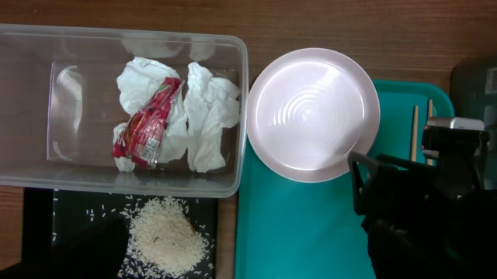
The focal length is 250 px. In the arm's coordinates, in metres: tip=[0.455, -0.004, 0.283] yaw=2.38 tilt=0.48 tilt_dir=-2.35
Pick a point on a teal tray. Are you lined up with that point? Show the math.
Teal tray: pixel (303, 239)
Going straight down, the gripper lands at: (247, 166)
Gap right in the image ≈ 0.087 m
Gap up in the image ≈ -0.110 m
Image right, in the arm's axes = (cos(yaw), sin(yaw)) = (cos(2.38), sin(2.38)) = (-0.724, 0.690)
Image up, in the arm's axes = (-sin(yaw), cos(yaw)) = (-0.690, -0.724)
Move = gap right × image right + gap up × image up = 0.087 × (-0.724, 0.690) + (-0.110) × (-0.690, -0.724) = (0.013, 0.140) m
New position = tip + move = (0.455, -0.004) + (0.013, 0.140) = (0.468, 0.136) m
Length of the move = √(0.013² + 0.140²) = 0.141 m
Lined up (within 0.02 m)? 0.141 ≥ 0.02, so no
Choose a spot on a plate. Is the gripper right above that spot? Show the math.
Plate: pixel (313, 119)
Going straight down, the gripper lands at: (247, 166)
Gap right in the image ≈ 0.097 m
Gap up in the image ≈ 0.071 m
Image right, in the arm's axes = (cos(yaw), sin(yaw)) = (cos(2.38), sin(2.38)) = (-0.724, 0.690)
Image up, in the arm's axes = (-sin(yaw), cos(yaw)) = (-0.690, -0.724)
Move = gap right × image right + gap up × image up = 0.097 × (-0.724, 0.690) + 0.071 × (-0.690, -0.724) = (-0.119, 0.016) m
New position = tip + move = (0.455, -0.004) + (-0.119, 0.016) = (0.336, 0.012) m
Length of the move = √((-0.119)² + 0.016²) = 0.120 m
Lined up (within 0.02 m)? 0.120 ≥ 0.02, so no
